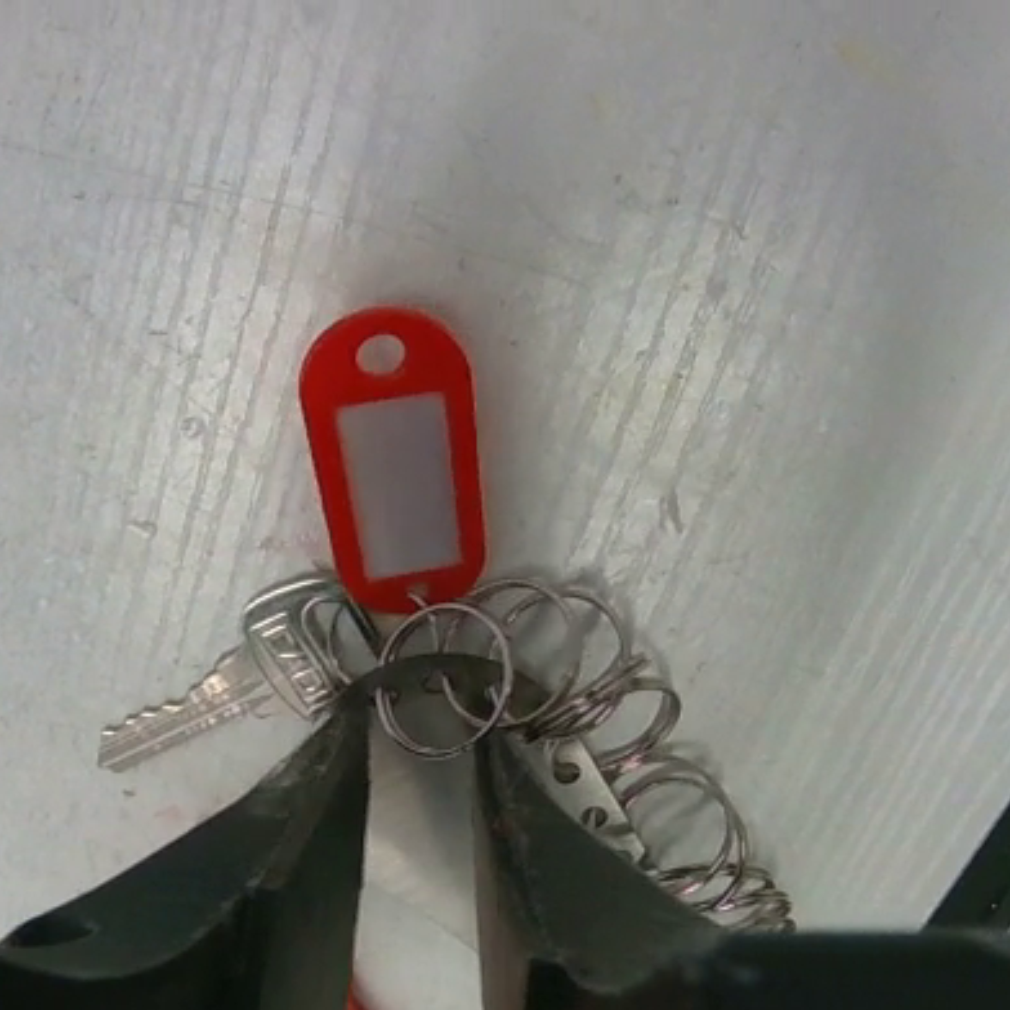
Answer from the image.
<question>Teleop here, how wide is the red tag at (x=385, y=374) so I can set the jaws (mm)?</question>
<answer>approximately 22 mm</answer>
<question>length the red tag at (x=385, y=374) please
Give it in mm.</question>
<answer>approximately 42 mm</answer>
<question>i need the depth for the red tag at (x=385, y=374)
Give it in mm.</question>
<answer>approximately 136 mm</answer>
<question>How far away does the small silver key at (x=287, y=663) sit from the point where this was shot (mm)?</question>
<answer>approximately 158 mm</answer>
